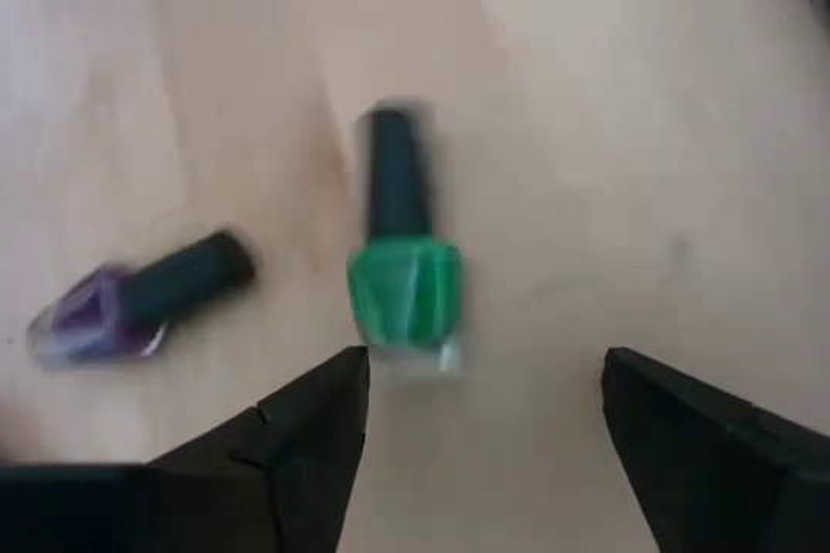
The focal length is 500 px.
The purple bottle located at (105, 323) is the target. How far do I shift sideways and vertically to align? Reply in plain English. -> 8.8 cm left and 0.5 cm up.
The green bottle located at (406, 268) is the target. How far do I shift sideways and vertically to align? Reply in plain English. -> 1.6 cm left and 2.5 cm up.
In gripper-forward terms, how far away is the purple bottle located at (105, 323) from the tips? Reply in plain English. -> Still 0.8 cm.
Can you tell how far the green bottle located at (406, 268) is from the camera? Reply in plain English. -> Approximately 9.2 cm.
